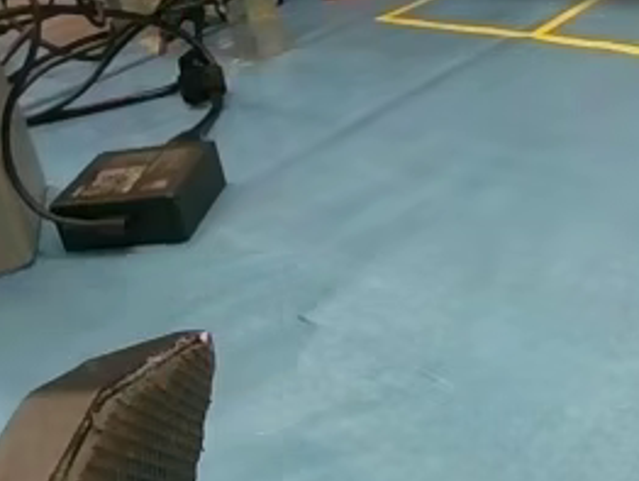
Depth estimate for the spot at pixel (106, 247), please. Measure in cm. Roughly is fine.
59 centimetres
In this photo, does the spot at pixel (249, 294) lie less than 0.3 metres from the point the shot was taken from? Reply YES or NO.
NO
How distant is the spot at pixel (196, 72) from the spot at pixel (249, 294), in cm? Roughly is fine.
33 centimetres
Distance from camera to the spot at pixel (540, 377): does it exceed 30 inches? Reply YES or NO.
NO
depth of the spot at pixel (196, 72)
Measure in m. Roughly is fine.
0.79 metres
